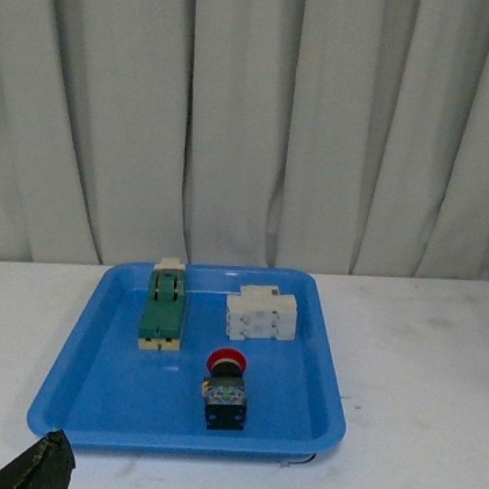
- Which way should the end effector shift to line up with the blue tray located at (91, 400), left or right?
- left
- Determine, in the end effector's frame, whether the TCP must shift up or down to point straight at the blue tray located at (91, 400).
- down
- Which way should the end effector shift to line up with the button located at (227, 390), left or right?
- left
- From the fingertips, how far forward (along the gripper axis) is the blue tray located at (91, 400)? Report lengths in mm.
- ~329 millimeters
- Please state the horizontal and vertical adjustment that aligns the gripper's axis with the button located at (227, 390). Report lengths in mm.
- 13 millimeters to the left, 218 millimeters down
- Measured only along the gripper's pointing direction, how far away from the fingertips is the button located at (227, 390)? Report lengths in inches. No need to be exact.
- ~12 inches
